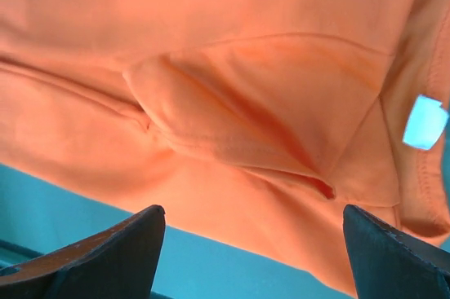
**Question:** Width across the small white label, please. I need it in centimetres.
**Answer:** About 1.8 cm.

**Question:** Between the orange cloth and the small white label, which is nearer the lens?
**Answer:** It's the small white label.

